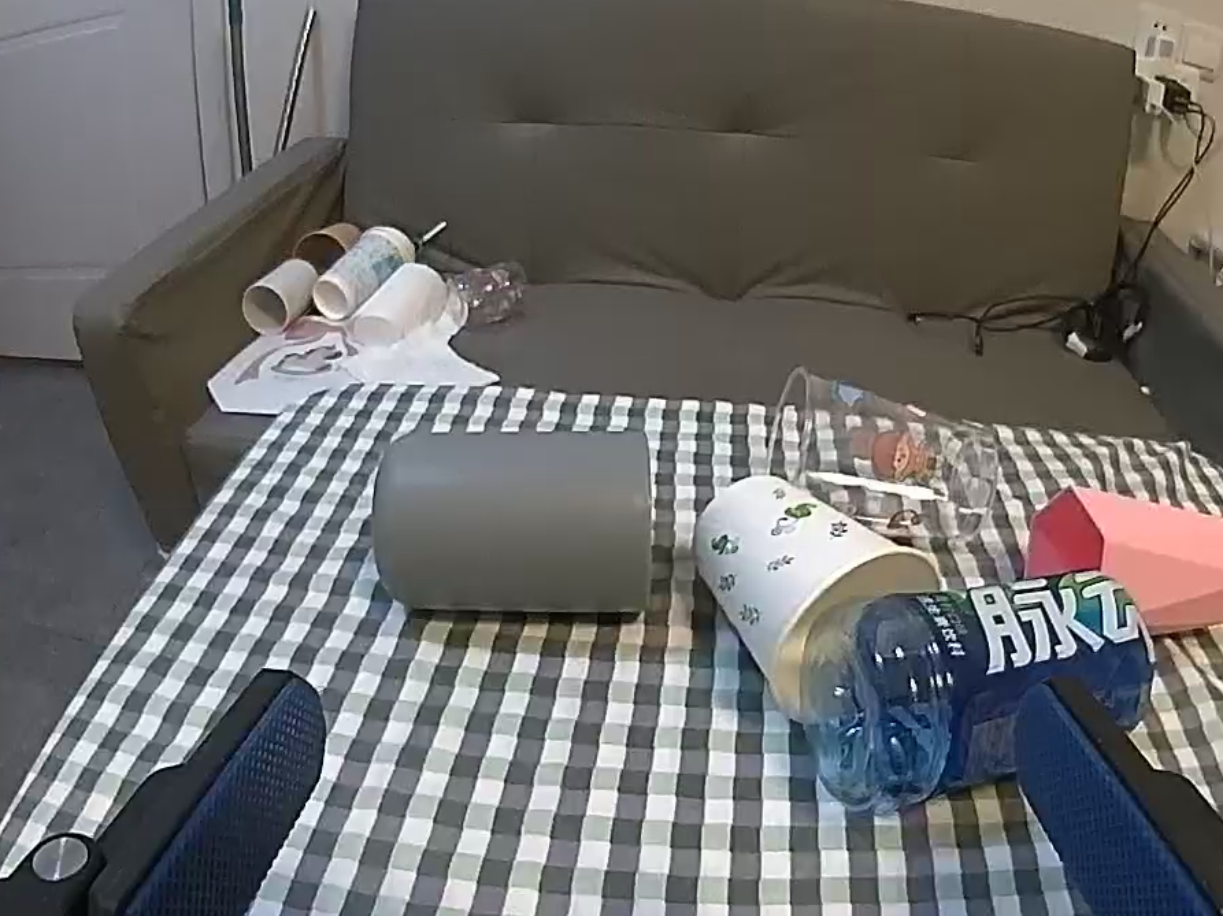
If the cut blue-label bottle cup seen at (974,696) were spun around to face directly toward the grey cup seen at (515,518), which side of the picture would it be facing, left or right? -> left
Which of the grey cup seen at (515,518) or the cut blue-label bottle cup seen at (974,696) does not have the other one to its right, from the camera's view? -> the cut blue-label bottle cup
